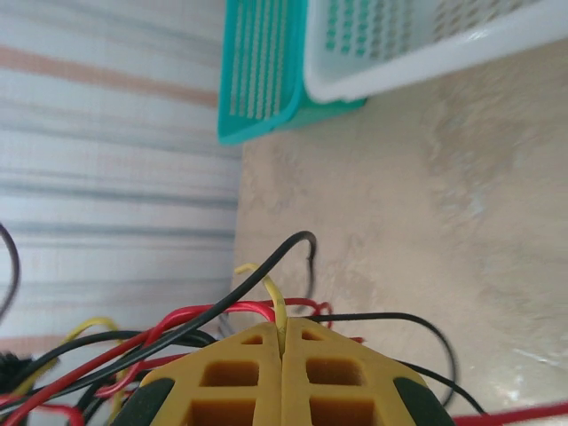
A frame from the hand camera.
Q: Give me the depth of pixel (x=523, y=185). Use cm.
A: Pixel (x=523, y=185) is at a depth of 23.8 cm.
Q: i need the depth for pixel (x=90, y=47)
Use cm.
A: Pixel (x=90, y=47) is at a depth of 65.5 cm.
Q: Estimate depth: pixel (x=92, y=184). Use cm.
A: The distance from the camera to pixel (x=92, y=184) is 68.4 cm.
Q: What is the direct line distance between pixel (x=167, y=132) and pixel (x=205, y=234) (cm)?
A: Pixel (x=167, y=132) and pixel (x=205, y=234) are 23.7 cm apart.
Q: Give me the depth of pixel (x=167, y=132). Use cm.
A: The camera is separated from pixel (x=167, y=132) by 73.4 cm.
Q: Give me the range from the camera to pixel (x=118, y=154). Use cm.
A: Seen from the camera, pixel (x=118, y=154) lies at a depth of 69.8 cm.
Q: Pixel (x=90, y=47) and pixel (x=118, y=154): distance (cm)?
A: The actual distance between pixel (x=90, y=47) and pixel (x=118, y=154) is close to 20.4 cm.
